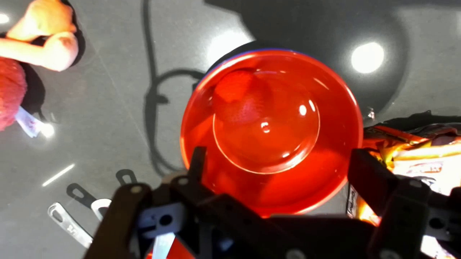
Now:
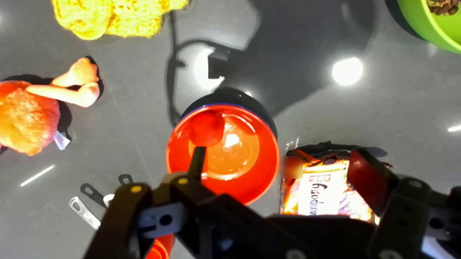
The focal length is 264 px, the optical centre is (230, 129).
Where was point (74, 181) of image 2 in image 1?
[56, 181]
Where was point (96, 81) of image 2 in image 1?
[72, 31]
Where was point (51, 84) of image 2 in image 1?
[6, 37]
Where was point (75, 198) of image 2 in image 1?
[56, 204]
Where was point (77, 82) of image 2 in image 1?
[41, 31]
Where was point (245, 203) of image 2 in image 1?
[304, 209]
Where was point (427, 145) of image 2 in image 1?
out of view
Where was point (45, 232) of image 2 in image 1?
[27, 249]
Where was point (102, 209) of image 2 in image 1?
[97, 218]
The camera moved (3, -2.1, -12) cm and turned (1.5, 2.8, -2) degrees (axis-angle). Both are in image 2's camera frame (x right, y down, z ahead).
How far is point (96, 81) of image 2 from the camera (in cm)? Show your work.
In image 1: (72, 31)
Lens distortion: small
With the camera's turn undone = (72, 31) rotated by (-1.5, -2.8, 2) degrees = (59, 30)
Disparity in y = 30 - 81 = -51 px
Pixels from centre = 30 - 129 = -99 px
Depth = (focal length * move down - pixels from centre * move ahead) / disparity = (264 * (-2.1) - (-99) * (-12)) / (-51) = (-554.4 - 1188) / (-51) = -1742.4 / (-51) = 34.2 cm
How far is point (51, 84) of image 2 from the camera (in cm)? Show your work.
In image 1: (6, 37)
Lens distortion: small
With the camera's turn undone = (6, 37) rotated by (-1.5, -2.8, 2) degrees = (-11, 33)
Disparity in x = -11 - 51 = -62 px
Pixels from centre = -11 - 230 = -241 px
Depth = (focal length * move right - pixels from centre * move ahead) / disparity = (264 * 3 - (-241) * (-12)) / (-62) = (792 - 2892) / (-62) = -2100 / (-62) = 33.9 cm
